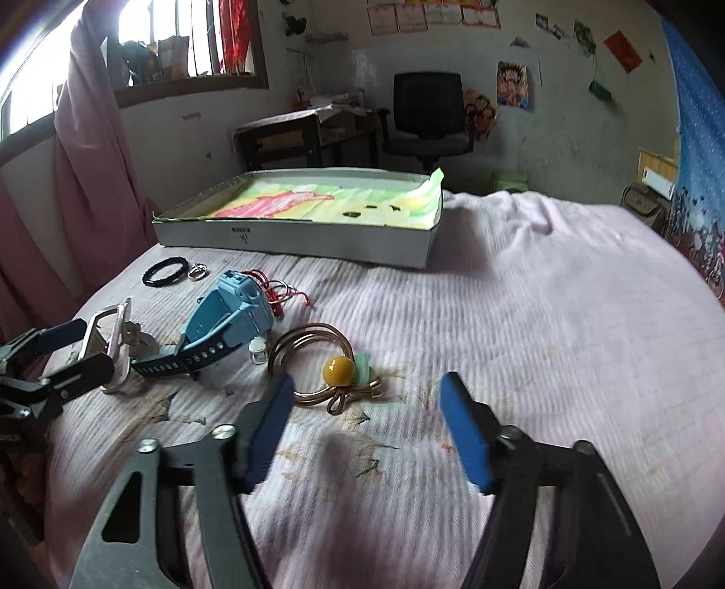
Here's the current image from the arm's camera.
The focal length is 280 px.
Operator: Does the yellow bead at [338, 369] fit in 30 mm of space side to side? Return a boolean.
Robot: True
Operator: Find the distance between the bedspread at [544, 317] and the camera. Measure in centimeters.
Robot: Around 19 cm
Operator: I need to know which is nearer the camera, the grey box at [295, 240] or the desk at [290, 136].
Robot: The grey box
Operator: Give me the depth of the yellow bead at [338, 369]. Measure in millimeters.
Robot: Around 139 mm
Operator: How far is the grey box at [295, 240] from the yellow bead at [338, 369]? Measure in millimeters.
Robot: Around 151 mm
